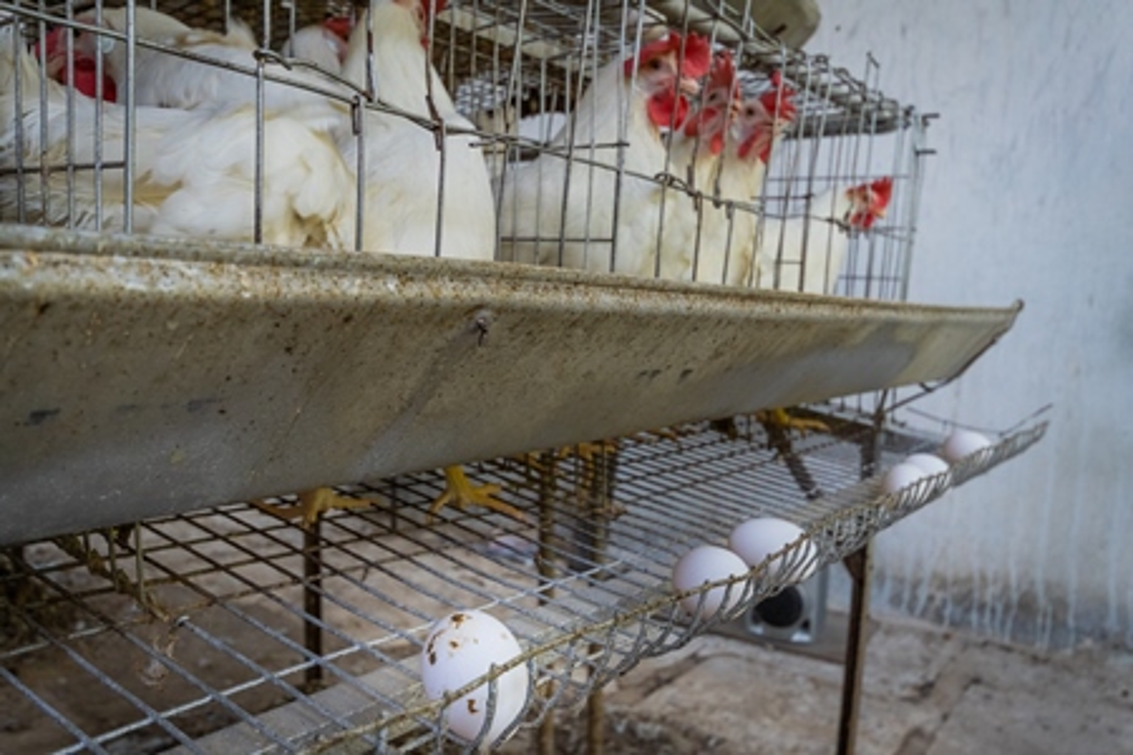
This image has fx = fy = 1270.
Query: how far is the egg near (472,663) from the surface at (205,353) in real life
Result: Close to 6.8 in.
Query: For the egg near (472,663) and the surface at (149,285), whose distance to the camera is larger?
Result: The egg near (472,663) is more distant.
Query: How far does the camera sit from the surface at (205,353)?
Result: The camera is 17.4 in from the surface at (205,353).
Query: Does the surface at (147,215) appear deeper in the image than the surface at (96,356)? True or false?
Result: true
Query: How far do you reckon the surface at (96,356) is from the surface at (147,215)?
Result: They're about 8.1 in apart.
